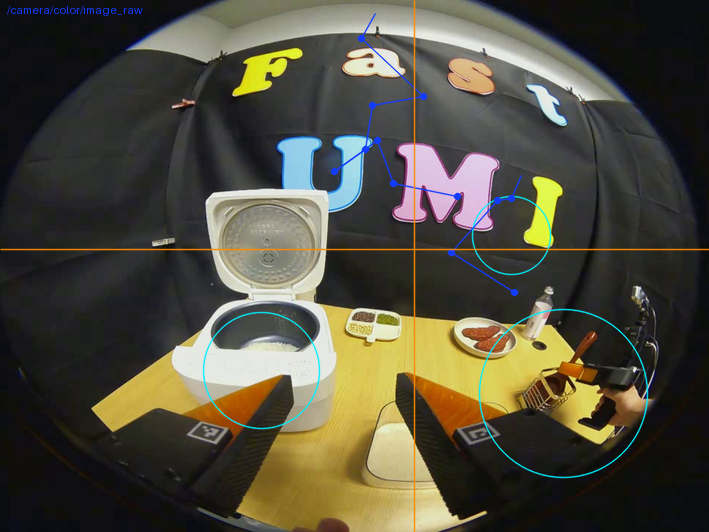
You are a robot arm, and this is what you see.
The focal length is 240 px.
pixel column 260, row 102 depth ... 65 centimeters
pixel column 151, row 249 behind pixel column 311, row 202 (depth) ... 28 centimeters
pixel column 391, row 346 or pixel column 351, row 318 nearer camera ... pixel column 391, row 346
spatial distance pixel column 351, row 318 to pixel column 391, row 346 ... 17 centimeters
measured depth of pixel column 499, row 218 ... 70 centimeters
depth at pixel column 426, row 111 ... 62 centimeters
